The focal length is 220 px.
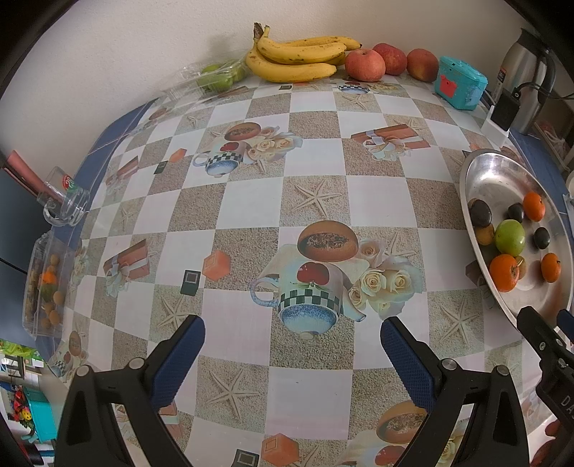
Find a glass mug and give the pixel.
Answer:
[66, 201]

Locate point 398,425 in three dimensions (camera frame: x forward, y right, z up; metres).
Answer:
(0.123, 0.088, -0.141)

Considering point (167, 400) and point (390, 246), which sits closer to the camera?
point (167, 400)

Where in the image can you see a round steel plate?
[481,176]

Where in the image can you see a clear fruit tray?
(45, 283)

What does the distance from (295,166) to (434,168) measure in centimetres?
16.6

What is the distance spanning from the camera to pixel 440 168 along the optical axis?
0.204 m

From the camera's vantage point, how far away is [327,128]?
246mm

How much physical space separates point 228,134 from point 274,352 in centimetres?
27.9

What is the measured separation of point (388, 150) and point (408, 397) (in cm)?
25.4

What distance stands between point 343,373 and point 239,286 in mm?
114

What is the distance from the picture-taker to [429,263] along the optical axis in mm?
170

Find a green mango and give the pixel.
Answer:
(509, 236)

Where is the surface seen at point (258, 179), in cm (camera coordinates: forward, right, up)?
(23.1, -3.5, 8.1)

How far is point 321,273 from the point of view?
0.183m

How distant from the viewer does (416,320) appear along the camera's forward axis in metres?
0.156

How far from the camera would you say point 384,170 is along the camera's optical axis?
21.2 cm

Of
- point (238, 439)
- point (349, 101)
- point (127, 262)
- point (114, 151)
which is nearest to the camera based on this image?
point (238, 439)

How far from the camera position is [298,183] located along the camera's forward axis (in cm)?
22.0

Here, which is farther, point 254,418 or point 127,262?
point 127,262

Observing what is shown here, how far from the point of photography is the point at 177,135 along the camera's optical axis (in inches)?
11.62
